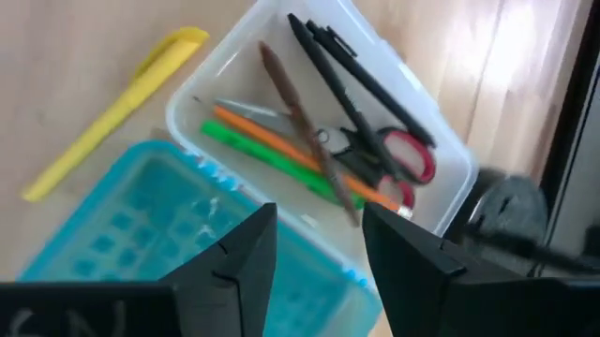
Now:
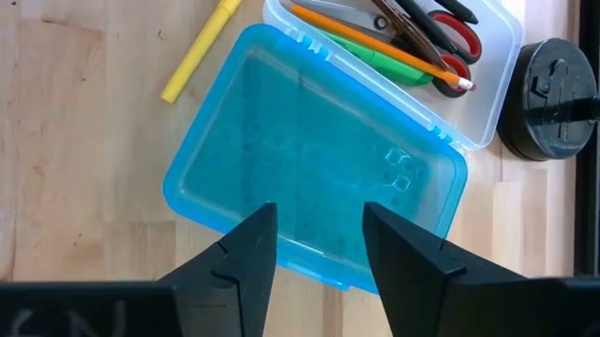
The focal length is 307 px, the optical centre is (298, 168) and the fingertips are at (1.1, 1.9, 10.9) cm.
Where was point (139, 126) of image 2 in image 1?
out of view
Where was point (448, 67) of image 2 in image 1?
[388, 192]
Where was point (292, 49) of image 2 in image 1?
[196, 167]
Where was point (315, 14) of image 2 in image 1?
[242, 121]
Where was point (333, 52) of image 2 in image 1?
[242, 184]
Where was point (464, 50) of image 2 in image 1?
[414, 172]
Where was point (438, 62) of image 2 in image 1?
[376, 188]
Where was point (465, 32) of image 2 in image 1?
[421, 152]
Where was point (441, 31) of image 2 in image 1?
[388, 151]
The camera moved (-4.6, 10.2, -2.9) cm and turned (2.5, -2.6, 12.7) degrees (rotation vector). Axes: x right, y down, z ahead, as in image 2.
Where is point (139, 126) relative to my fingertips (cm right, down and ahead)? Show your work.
Same point in image 1: out of view, so can't triangulate
Depth by eye ≈ 20.3 cm
Right of the camera = (x − centre x) × depth / focal length = (139 − 298) × 20.3 / 307 = -10.5 cm
Down from the camera = (y − centre y) × depth / focal length = (126 − 168) × 20.3 / 307 = -2.8 cm
From the fingertips = (right, down, depth) − fingertips = (-10.5, -2.8, 20.3) − (1.1, 1.9, 10.9) = (-11.6, -4.7, 9.4) cm
If I closed now, would that point be between the fingertips? no
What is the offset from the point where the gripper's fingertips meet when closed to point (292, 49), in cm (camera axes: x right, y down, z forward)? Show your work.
Same point in image 1: (196, 167)
Lens distortion: small
Corrected for the turn = (196, 167) rotated by (-2.5, 2.6, -12.7) degrees = (215, 201)
Disparity in y = 201 − 49 = 152 px
Pixels from centre = 201 − 168 = 33 px
Depth = (focal length × move down − pixels from centre × move ahead) / disparity = (307 × 10.2 − 33 × (-2.9)) / 152 = (3131.4 − (-95.7)) / 152 = 3227.1 / 152 = 21.2 cm
Right of the camera = (x − centre x) × depth / focal length = (292 − 298) × 21.2 / 307 = -0.4 cm
Down from the camera = (y − centre y) × depth / focal length = (49 − 168) × 21.2 / 307 = -8.2 cm
From the fingertips = (right, down, depth) − fingertips = (-0.4, -8.2, 21.2) − (1.1, 1.9, 10.9) = (-1.5, -10.1, 10.3) cm
If I closed now, would that point be between the fingertips? no
